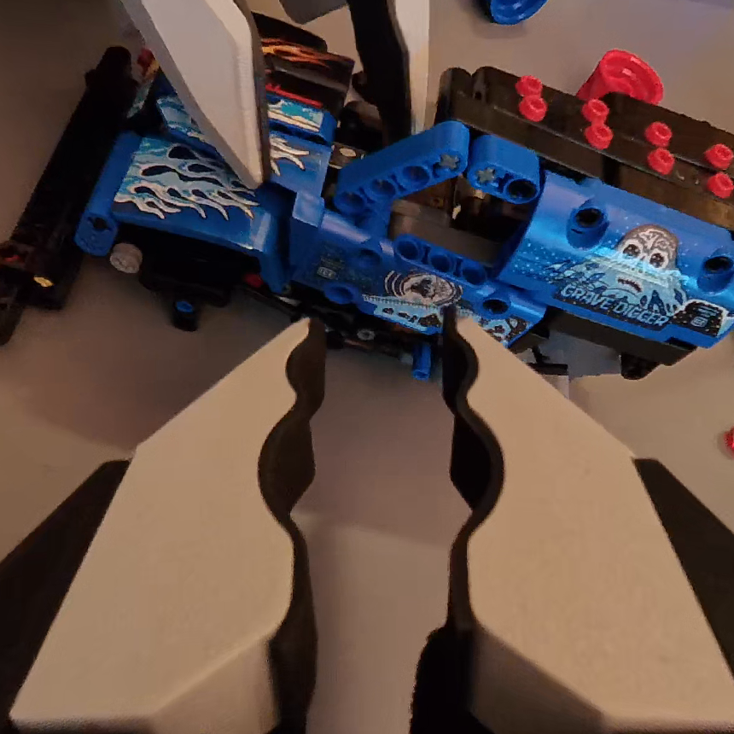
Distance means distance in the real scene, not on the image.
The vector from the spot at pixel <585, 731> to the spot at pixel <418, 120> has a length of 0.126 m.
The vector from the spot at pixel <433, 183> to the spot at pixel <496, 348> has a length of 0.041 m.
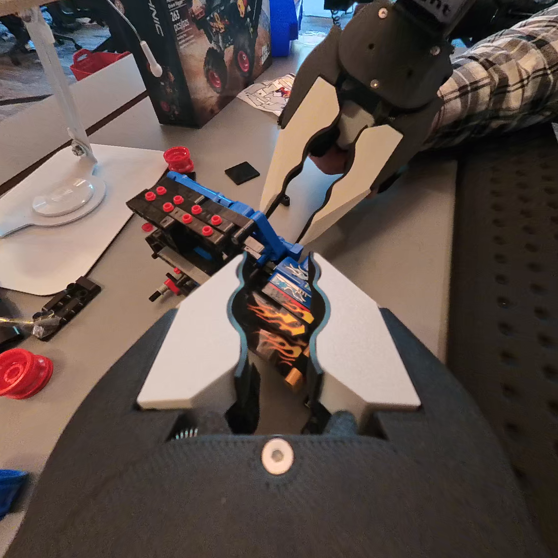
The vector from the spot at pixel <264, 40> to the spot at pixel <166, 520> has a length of 0.617 m.
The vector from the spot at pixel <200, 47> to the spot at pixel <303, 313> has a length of 0.389 m.
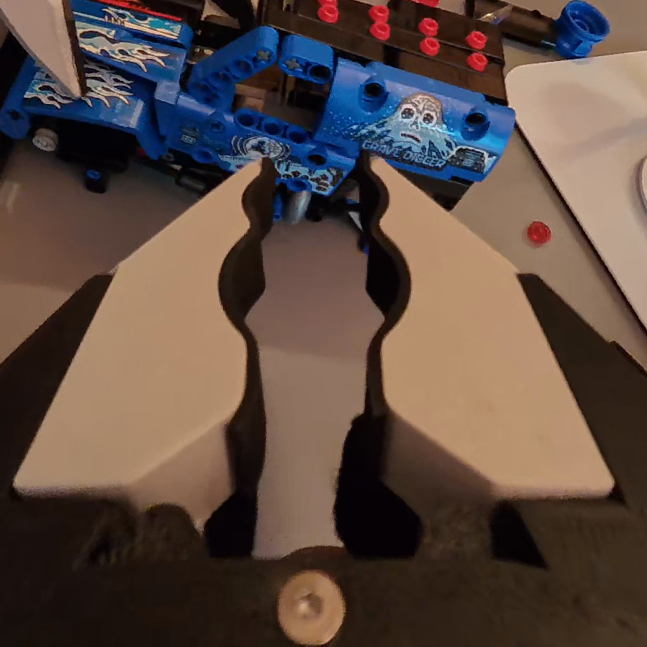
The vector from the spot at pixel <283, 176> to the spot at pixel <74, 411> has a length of 0.114 m.
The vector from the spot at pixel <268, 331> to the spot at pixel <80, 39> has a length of 0.114 m.
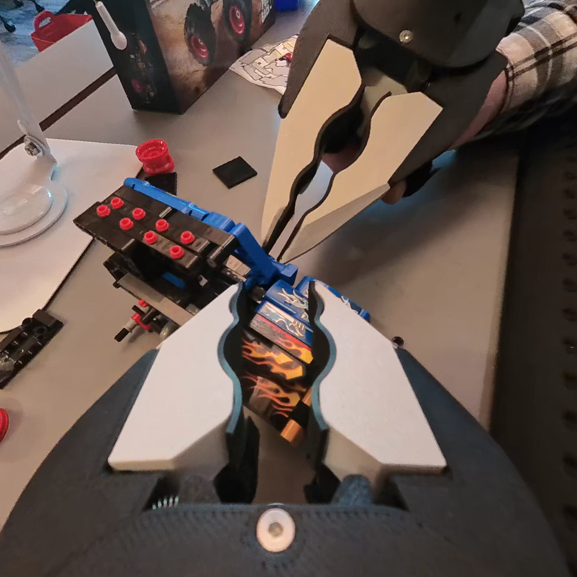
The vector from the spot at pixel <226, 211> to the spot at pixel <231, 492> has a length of 0.217 m.
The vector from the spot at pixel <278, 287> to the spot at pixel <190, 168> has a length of 0.226 m.
